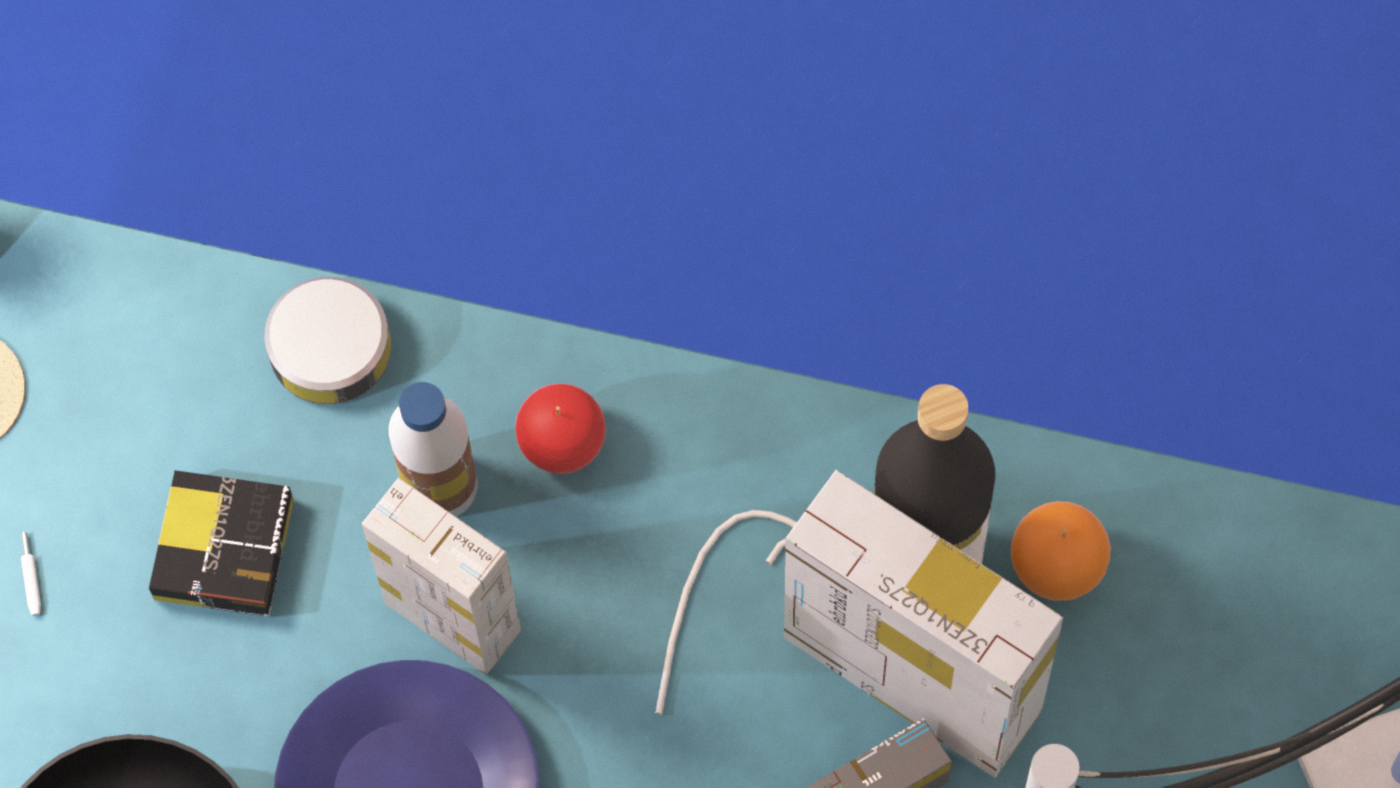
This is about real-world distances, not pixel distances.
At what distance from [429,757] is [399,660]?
2.68 inches

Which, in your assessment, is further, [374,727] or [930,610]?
[374,727]

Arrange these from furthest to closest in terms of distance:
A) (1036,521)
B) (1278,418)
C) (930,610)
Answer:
(1278,418) → (1036,521) → (930,610)

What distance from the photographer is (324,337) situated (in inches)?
104.11

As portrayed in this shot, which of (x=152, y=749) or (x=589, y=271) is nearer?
(x=152, y=749)

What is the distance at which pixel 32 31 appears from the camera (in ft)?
11.996

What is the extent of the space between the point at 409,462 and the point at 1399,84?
1.414m

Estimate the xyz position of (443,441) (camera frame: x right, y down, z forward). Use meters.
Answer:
(-0.168, 0.031, 2.521)

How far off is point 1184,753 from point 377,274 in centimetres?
122.5

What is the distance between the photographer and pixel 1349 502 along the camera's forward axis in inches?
103.38

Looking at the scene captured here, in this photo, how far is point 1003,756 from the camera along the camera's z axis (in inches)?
99.56

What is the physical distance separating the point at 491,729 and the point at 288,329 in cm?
31.6

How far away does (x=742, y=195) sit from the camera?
358.2cm

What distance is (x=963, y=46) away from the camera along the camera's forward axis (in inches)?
143.13

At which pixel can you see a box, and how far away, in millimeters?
(442,576), 2444 millimeters

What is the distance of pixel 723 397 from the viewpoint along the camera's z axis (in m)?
2.661

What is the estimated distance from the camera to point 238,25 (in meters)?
3.655

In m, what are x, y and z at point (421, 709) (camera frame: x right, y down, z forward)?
(-0.186, 0.211, 2.574)
